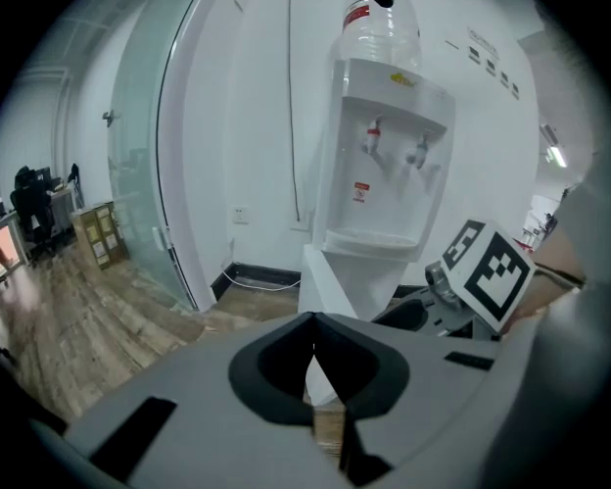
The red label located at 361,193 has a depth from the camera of 32.6 centimetres.
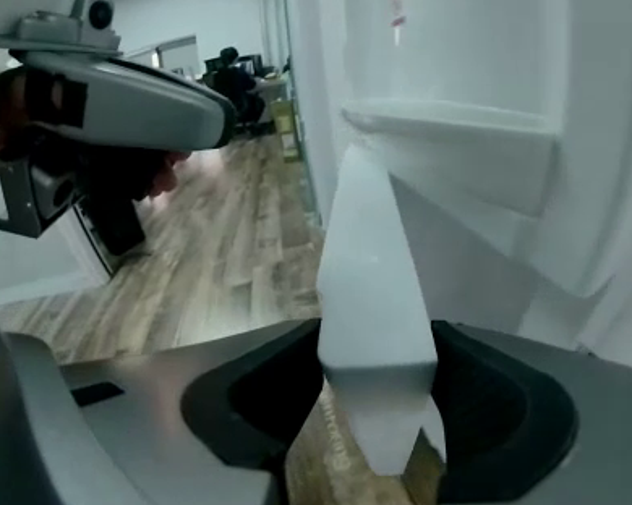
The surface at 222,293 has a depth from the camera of 74.2 centimetres.
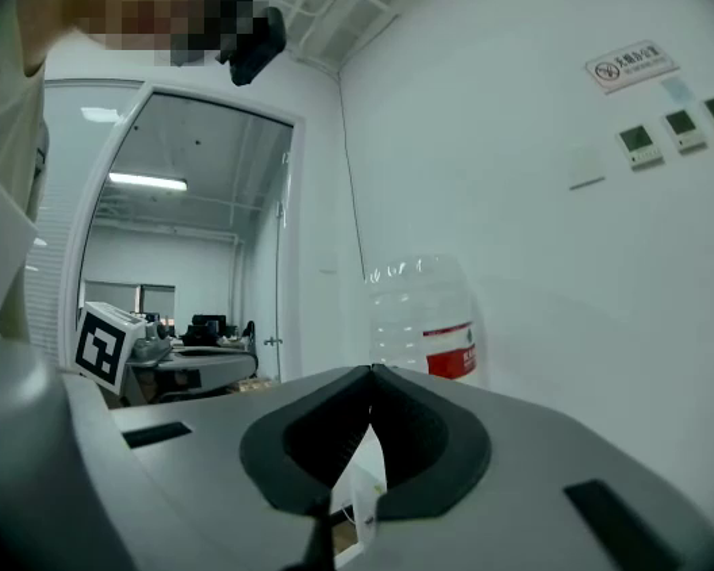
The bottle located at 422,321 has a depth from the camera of 37.1 centimetres.
